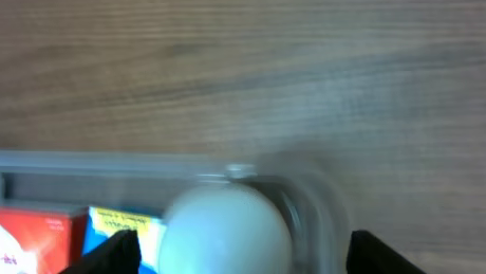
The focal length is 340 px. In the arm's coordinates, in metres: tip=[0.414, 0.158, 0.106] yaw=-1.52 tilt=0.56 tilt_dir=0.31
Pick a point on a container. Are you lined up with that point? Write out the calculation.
Container: at (117, 180)
Where the gripper would land: (241, 244)
Error right in the picture: about -0.100 m
Error up in the picture: about 0.012 m
Picture right, in the arm's axes = (cos(yaw), sin(yaw)) = (cos(-1.52), sin(-1.52)) = (0.051, -0.999)
Picture up, in the arm's axes = (-sin(yaw), cos(yaw)) = (0.999, 0.051)
Move = error right * picture right + error up * picture up = -0.100 * (0.051, -0.999) + 0.012 * (0.999, 0.051) = (0.007, 0.101) m
New position = tip + move = (0.414, 0.158) + (0.007, 0.101) = (0.421, 0.259) m
Distance to move = sqrt(0.007^2 + 0.101^2) = 0.101 m
Lined up (within 0.02 m)? 0.101 >= 0.02, so no
